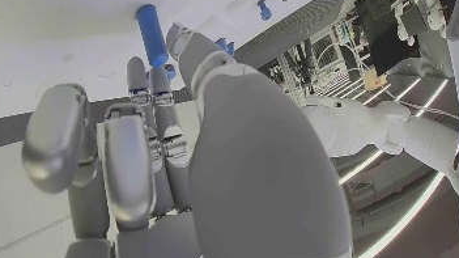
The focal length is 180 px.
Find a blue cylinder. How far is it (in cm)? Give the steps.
Position in the image: (147, 15)
Endpoints: (144, 5), (160, 66)
Size in the image = √((160 − 144)² + (66 − 5)²) = 63 px
Actual size ≈ 4.3 cm
Distance = focal length × actual size / size in the image = 180 × 4.3 / 63 = 12.3 cm
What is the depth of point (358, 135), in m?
0.316
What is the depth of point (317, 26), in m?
0.476
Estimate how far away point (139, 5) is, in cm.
12.3
